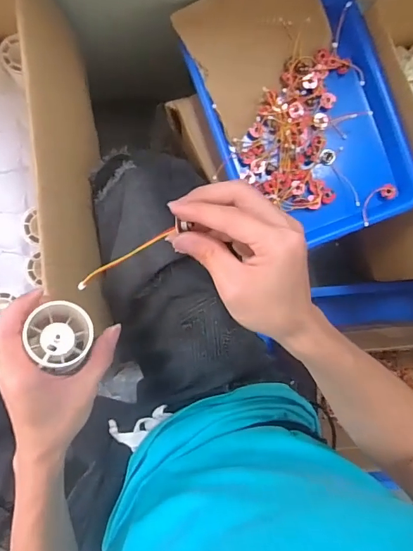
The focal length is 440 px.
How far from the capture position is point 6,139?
62.5 centimetres

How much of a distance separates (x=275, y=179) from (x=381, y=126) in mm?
174

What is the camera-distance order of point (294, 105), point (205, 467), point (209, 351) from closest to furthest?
point (205, 467)
point (209, 351)
point (294, 105)

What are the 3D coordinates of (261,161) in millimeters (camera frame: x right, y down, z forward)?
(76, -155, 597)

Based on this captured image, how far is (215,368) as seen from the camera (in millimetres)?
540

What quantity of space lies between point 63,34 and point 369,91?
1.349 ft

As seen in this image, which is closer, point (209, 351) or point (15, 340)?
point (15, 340)

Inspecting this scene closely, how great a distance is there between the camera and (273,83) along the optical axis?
601mm

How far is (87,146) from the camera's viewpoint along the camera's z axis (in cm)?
59.1

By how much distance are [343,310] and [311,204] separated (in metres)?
0.36

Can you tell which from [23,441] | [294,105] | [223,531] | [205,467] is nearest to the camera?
[223,531]

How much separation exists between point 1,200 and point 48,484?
1.364 ft

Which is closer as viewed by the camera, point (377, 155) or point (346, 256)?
point (377, 155)

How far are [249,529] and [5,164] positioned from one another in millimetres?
562

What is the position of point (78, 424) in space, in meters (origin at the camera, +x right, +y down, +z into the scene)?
(-0.109, 0.127, 0.373)

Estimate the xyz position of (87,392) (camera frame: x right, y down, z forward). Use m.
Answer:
(-0.100, 0.098, 0.367)

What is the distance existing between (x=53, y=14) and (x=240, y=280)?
0.43m

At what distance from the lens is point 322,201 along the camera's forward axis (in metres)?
0.61

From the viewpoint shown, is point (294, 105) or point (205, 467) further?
point (294, 105)

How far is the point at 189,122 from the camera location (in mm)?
601

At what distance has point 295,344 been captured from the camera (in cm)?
33.1

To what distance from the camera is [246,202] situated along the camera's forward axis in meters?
0.30

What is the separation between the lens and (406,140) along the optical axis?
1.987ft
